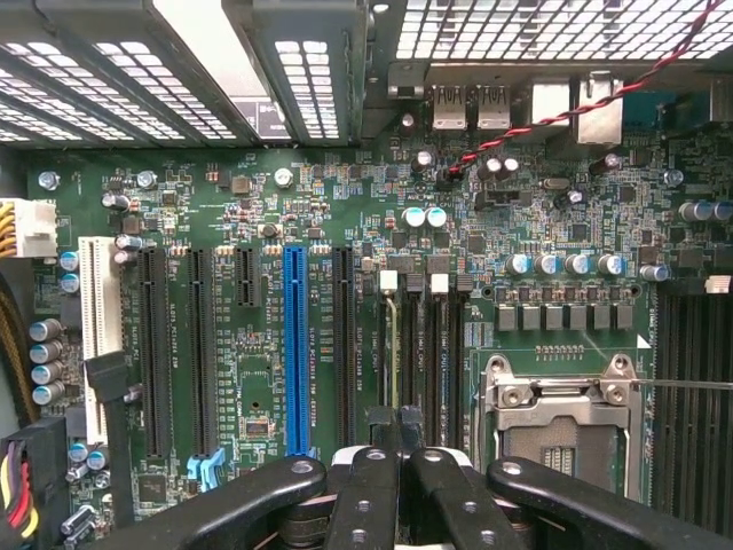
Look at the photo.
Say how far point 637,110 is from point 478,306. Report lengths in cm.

Just about 10.7cm.

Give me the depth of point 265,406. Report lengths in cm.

Around 20.1cm.

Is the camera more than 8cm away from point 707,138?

yes

